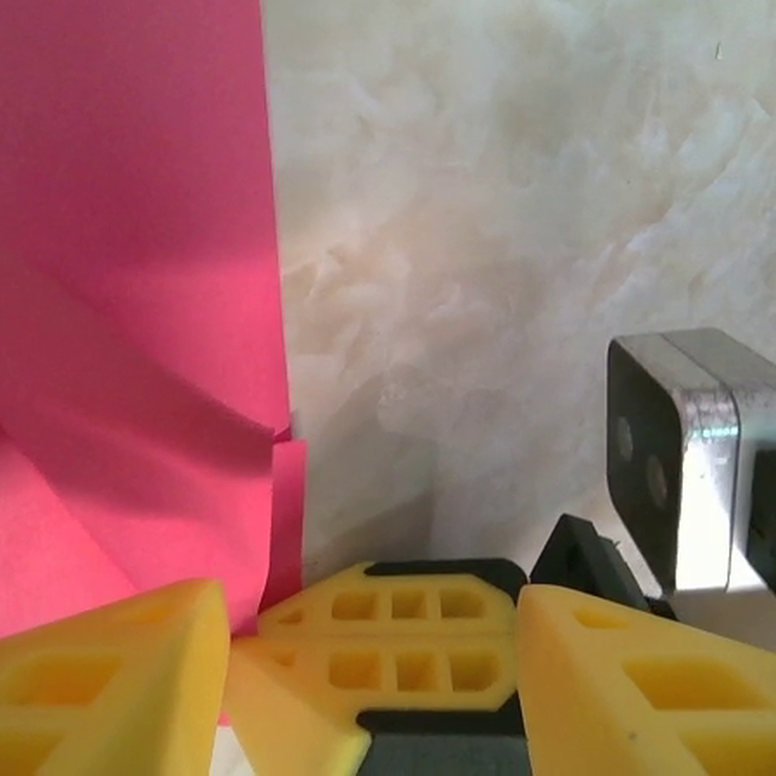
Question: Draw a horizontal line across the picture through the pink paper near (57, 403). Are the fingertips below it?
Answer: yes

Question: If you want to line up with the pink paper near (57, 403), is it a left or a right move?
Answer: left

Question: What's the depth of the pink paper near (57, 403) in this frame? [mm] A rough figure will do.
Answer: 110

